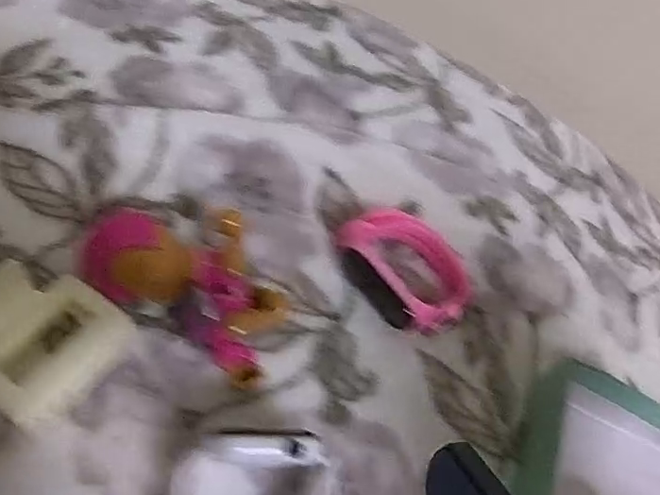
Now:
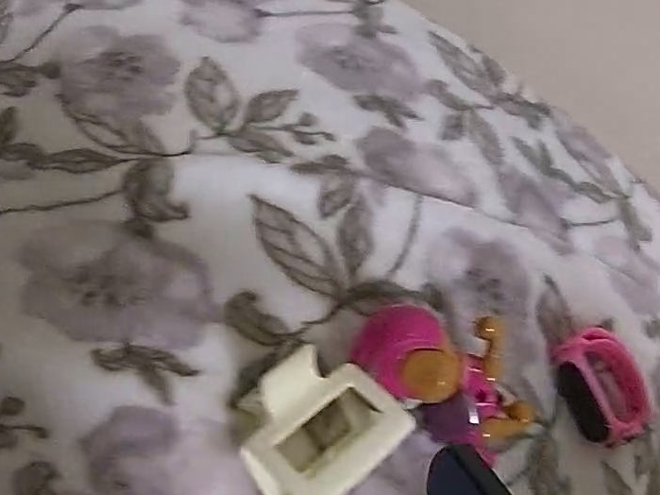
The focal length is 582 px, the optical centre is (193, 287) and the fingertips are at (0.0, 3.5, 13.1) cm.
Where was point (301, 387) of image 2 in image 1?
[20, 303]
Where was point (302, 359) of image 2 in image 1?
[18, 277]
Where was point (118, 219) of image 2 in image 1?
out of view
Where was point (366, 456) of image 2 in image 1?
[79, 360]
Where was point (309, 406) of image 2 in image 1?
[28, 321]
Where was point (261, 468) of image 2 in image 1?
out of view
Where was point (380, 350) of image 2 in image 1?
[99, 259]
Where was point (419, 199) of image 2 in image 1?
[167, 114]
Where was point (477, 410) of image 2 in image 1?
[214, 303]
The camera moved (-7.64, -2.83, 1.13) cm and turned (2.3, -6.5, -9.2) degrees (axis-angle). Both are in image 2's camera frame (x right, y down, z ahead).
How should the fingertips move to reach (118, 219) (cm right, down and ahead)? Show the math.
Match in image 1: out of view, so can't triangulate
Depth: about 23.6 cm
Right of the camera = (x - centre x) * depth / focal length = (118 - 193) * 23.6 / 582 = -3.0 cm
Down from the camera = (y - centre y) * depth / focal length = (219 - 287) * 23.6 / 582 = -2.8 cm
Offset = (right, down, depth) - fingertips = (-3.0, -2.8, 23.6) - (0.0, 3.5, 13.1) = (-3.0, -6.3, 10.5) cm
Would closing now pinch that exact spot? no
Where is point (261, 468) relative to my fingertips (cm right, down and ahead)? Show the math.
Match in image 1: out of view, so can't triangulate
Depth: about 18.1 cm
Right of the camera: about 2.2 cm
Down from the camera: about 5.9 cm
Offset = (right, down, depth) - fingertips = (2.2, 5.9, 18.1) - (0.0, 3.5, 13.1) = (2.2, 2.4, 5.0) cm
Would closing now pinch that exact spot? no
